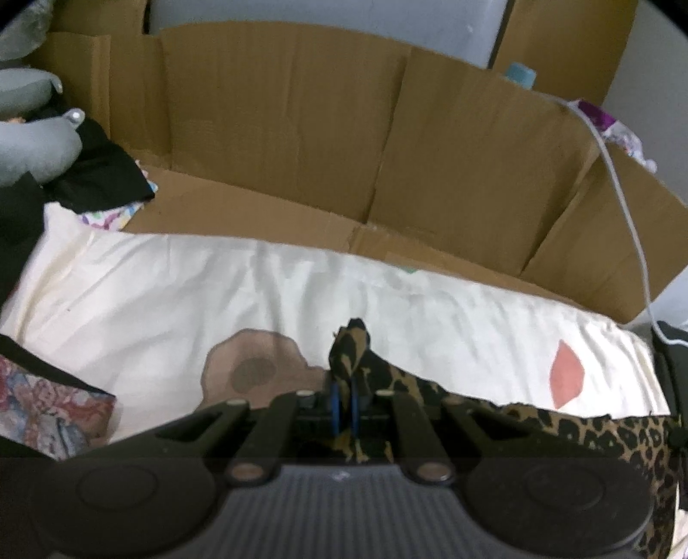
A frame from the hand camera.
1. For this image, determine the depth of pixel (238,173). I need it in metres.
0.374 m
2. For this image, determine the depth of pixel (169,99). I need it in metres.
0.306 m
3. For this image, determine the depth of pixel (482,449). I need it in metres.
0.061 m
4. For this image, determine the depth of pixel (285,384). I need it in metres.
0.214 m
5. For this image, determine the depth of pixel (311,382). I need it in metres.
0.219 m
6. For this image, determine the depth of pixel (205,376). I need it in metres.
0.204 m
